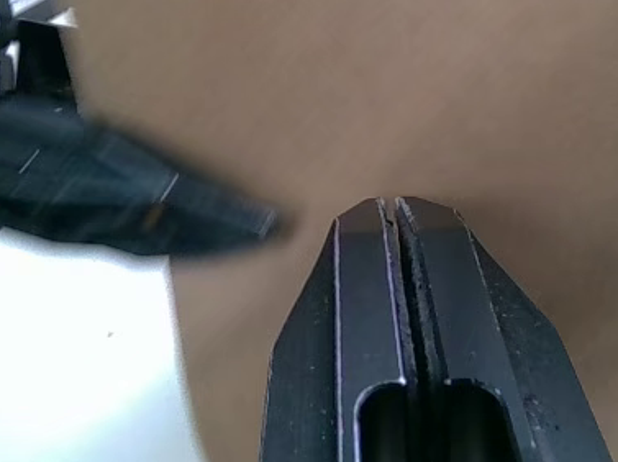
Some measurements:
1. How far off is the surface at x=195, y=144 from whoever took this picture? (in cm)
Around 11.1cm.
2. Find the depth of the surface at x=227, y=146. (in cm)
Around 10.8cm.
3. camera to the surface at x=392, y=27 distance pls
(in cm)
Around 8.5cm.
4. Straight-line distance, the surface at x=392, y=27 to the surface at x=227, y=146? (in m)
Around 0.036m.
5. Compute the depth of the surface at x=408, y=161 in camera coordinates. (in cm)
Around 9.6cm.
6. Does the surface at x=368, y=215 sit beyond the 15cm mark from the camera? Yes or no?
No.
